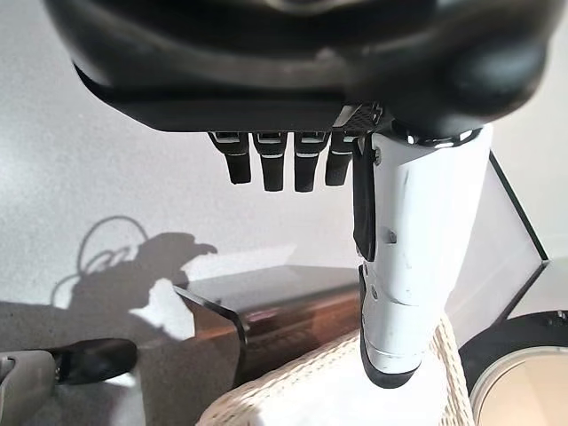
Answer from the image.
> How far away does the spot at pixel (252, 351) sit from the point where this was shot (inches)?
Around 10.6 inches.
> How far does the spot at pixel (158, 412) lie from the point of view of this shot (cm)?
Around 51.9 centimetres.
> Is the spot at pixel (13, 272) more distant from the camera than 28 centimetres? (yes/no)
Yes.
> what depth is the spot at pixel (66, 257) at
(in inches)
Around 20.7 inches.
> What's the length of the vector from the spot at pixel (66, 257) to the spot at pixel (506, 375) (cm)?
Around 77.1 centimetres.
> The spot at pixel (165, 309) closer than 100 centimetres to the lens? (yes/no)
Yes.
